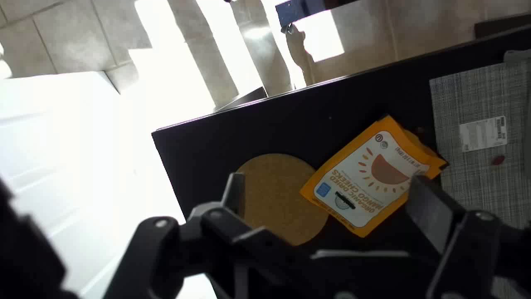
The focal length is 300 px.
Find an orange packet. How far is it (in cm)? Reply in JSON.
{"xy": [356, 187], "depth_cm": 48.6}
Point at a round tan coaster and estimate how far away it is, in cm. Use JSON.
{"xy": [275, 208], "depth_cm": 53.5}
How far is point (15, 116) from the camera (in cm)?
86.1
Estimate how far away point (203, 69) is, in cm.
127.0
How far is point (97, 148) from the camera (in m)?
1.105
